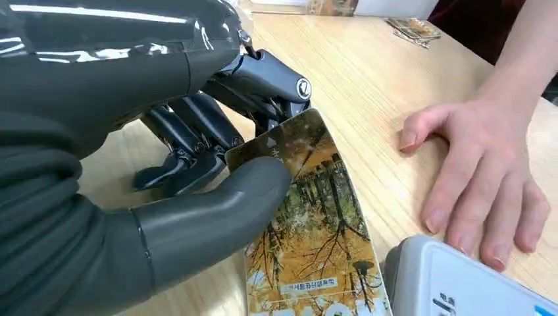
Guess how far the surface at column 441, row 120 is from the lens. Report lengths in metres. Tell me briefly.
In this image, the depth of the surface at column 441, row 120 is roughly 0.263 metres.

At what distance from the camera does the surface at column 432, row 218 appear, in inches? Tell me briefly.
Along the camera's viewing axis, the surface at column 432, row 218 is 8.0 inches out.

